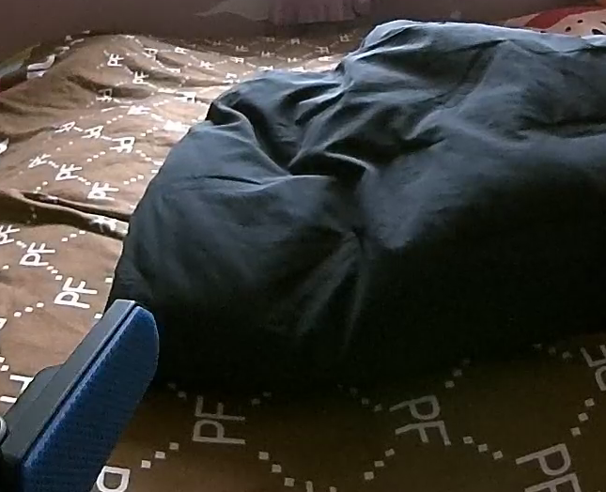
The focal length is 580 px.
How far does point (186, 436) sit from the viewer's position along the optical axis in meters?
0.279

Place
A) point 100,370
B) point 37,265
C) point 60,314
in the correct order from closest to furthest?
point 100,370, point 60,314, point 37,265

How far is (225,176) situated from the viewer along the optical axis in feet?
1.105

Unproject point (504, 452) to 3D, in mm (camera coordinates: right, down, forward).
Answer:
(96, 108, 265)

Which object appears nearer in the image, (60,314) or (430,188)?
(430,188)

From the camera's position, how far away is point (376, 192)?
303 mm

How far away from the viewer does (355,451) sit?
27.8cm

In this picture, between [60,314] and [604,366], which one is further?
[60,314]

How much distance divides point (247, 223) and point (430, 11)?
1132mm

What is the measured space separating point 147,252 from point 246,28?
1092 millimetres

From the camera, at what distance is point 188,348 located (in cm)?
28.3

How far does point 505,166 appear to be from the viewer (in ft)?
0.912

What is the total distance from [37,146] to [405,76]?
0.502m

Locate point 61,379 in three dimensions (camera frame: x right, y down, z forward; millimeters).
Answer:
(-41, 24, 90)

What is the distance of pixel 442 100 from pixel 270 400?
0.204 m

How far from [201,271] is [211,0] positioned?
1115 millimetres

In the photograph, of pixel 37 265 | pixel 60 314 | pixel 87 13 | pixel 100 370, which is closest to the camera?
pixel 100 370

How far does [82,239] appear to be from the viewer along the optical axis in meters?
0.433

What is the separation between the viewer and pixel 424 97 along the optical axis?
13.43 inches

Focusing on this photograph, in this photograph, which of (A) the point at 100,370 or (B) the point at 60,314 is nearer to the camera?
(A) the point at 100,370

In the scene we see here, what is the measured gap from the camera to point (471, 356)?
0.951 feet

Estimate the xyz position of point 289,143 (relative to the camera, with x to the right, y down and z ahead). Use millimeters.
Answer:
(-9, -65, 364)

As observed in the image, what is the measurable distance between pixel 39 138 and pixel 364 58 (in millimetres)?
501
